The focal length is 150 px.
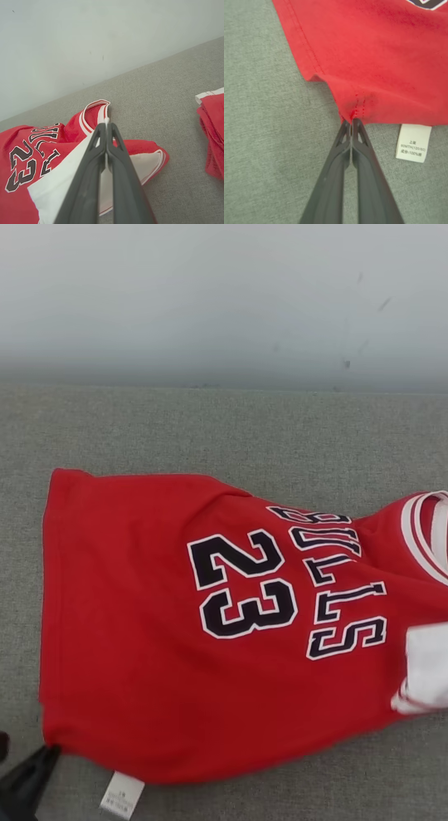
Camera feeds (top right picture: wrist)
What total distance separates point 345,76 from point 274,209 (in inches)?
4.56

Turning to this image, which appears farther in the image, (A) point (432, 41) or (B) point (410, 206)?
(A) point (432, 41)

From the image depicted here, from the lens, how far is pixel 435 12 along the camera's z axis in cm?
14.0

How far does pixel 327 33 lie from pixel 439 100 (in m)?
0.120

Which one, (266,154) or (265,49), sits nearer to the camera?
(266,154)

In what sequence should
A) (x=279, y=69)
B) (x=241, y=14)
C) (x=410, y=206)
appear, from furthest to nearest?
(x=241, y=14), (x=279, y=69), (x=410, y=206)

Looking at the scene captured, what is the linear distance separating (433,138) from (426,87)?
45mm

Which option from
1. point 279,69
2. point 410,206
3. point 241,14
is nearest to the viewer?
point 410,206

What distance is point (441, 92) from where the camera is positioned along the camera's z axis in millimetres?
124

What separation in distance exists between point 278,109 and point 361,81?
72 millimetres

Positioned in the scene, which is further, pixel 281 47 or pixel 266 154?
pixel 281 47

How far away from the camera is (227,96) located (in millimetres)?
130

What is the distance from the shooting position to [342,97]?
4.53 inches

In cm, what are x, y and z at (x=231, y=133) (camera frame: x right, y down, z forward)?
(-8.0, 1.7, 12.3)

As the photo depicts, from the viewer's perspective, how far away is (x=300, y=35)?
0.478ft

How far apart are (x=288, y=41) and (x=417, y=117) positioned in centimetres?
13.3

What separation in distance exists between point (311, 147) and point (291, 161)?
0.059ft

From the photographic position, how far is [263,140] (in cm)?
12.1

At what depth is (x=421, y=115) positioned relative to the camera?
118mm

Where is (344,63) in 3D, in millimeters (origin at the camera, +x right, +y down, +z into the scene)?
(8, -44, 136)

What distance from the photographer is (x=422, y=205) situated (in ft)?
0.369

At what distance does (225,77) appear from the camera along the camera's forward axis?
0.442 feet

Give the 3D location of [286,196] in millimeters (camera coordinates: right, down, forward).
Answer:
(-36, 61, 114)
